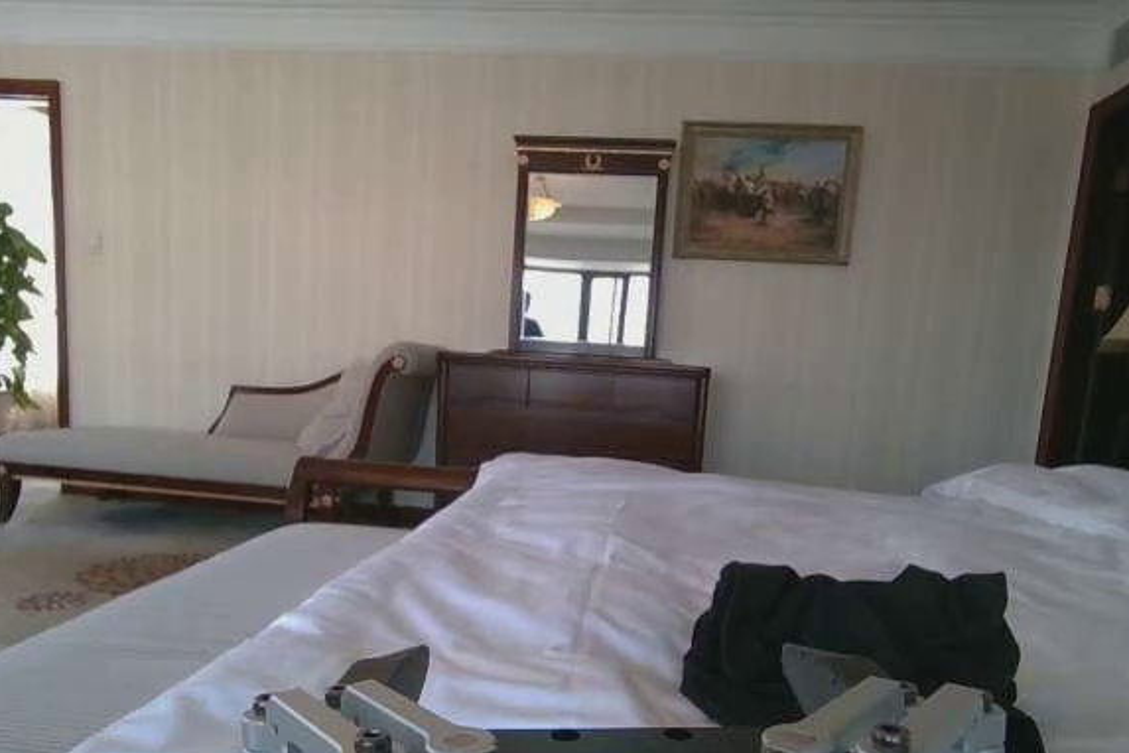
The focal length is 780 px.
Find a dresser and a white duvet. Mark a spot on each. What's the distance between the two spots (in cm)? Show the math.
Dresser: pixel (576, 405), depth ≈ 323.2 cm
White duvet: pixel (554, 592), depth ≈ 75.1 cm
Gap in the image plane ≈ 43.7 cm
Depth gap = 323.2 - 75.1 = 248.1 cm
Straight-line distance = √(gap in the image plane² + depth gap²) = √(43.7² + 248.1²) = 251.9 cm
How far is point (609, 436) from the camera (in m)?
3.233
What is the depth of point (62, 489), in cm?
407.6
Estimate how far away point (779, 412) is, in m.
3.619
